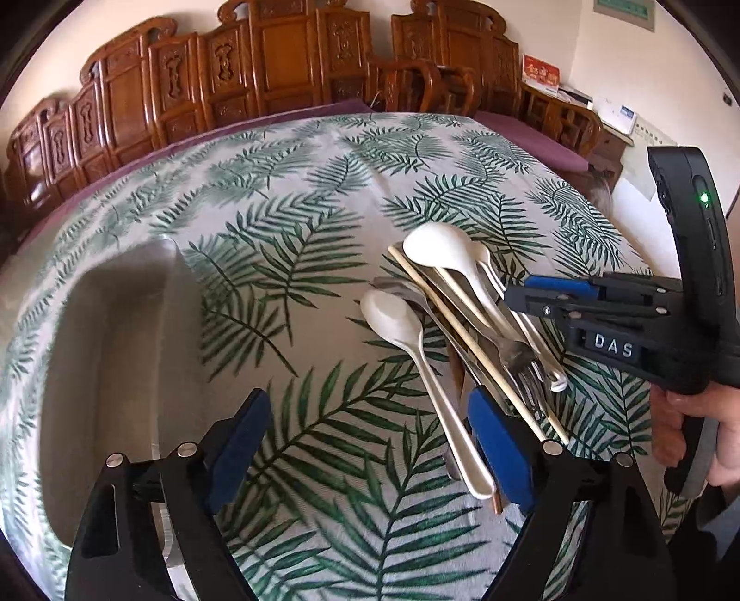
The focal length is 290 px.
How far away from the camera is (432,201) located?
28.2cm

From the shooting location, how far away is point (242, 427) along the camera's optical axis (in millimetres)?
86

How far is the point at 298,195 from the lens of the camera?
0.928 ft

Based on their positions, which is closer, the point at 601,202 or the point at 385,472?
the point at 385,472

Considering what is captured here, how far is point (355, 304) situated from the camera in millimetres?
199

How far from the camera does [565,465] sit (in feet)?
0.20

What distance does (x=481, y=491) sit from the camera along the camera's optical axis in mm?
125

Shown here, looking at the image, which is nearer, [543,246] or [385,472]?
[385,472]

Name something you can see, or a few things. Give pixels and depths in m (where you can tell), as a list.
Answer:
- single white spoon (434,390): 0.162 m
- grey tray (107,352)

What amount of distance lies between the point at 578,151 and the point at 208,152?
1.37 meters

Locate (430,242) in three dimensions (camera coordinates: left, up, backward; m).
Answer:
(-0.046, 0.055, -0.209)

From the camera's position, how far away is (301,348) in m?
0.18

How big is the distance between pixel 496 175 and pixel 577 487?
1.298 feet

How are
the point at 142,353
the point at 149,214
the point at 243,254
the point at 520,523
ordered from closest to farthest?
the point at 520,523 < the point at 142,353 < the point at 243,254 < the point at 149,214

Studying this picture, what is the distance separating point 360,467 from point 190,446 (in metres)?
0.09

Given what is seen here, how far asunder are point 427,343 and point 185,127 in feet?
4.12

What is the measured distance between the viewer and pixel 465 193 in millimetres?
300

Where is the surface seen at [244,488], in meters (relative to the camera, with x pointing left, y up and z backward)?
(0.069, -0.096, -0.124)
